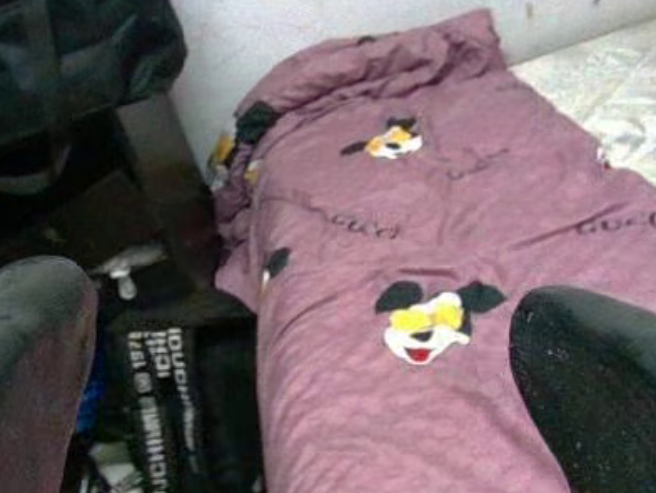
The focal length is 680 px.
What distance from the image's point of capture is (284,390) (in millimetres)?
691

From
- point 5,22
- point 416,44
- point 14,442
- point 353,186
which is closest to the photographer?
point 14,442

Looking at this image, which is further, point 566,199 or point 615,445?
point 566,199

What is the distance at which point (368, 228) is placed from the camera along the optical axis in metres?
0.89

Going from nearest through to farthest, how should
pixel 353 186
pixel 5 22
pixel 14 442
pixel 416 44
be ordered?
1. pixel 14 442
2. pixel 5 22
3. pixel 353 186
4. pixel 416 44

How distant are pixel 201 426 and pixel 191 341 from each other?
14.0 cm

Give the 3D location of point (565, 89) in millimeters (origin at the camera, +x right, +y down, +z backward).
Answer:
(391, -260, -1155)

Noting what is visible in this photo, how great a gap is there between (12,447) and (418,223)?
81.6cm

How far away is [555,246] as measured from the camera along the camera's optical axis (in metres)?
0.75

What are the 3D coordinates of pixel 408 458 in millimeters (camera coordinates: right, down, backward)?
(65, 176, -557)

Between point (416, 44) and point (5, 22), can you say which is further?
point (416, 44)

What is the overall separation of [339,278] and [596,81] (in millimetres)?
621

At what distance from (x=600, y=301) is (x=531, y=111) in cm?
100.3

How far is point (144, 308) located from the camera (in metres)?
1.07

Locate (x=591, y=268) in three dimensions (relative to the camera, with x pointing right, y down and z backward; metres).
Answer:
(0.264, 0.022, -0.699)

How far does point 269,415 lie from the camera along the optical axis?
2.257 feet

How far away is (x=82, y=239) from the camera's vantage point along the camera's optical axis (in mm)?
1000

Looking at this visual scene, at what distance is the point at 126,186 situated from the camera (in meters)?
0.97

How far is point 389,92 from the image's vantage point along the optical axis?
4.053ft

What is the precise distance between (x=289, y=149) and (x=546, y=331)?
111.4 centimetres

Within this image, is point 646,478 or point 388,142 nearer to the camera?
point 646,478

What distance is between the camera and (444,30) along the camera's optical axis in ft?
4.02

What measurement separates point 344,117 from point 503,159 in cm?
36.0
